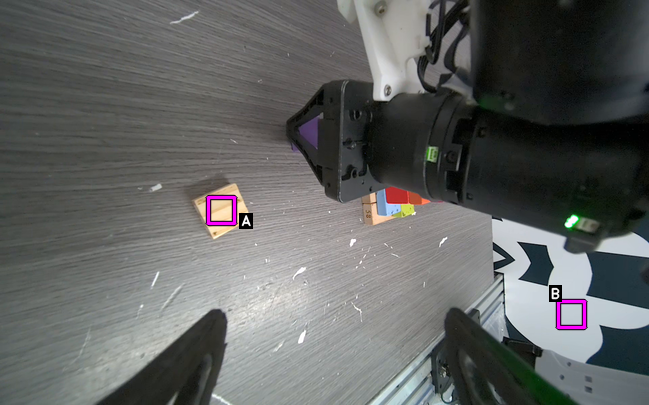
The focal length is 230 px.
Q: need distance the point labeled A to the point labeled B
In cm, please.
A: I get 81.0 centimeters.
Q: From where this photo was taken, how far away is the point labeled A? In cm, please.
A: Roughly 16.6 centimeters from the viewpoint.
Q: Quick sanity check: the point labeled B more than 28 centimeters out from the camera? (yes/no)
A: Yes.
